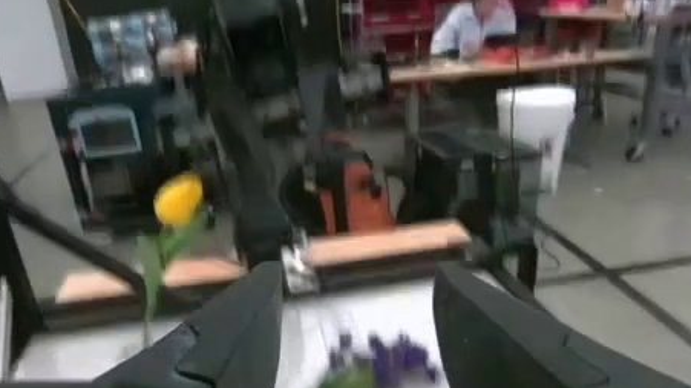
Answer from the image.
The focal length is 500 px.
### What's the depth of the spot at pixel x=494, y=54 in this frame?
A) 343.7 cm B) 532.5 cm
A

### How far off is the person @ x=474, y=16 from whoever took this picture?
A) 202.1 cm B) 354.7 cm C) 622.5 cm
B

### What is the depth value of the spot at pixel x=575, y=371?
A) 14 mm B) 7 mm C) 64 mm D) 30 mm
C

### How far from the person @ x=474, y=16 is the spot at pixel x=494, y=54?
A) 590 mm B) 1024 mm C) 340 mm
C

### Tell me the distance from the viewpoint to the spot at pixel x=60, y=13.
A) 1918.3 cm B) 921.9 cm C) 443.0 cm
C

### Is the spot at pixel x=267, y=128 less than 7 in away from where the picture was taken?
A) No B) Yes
A

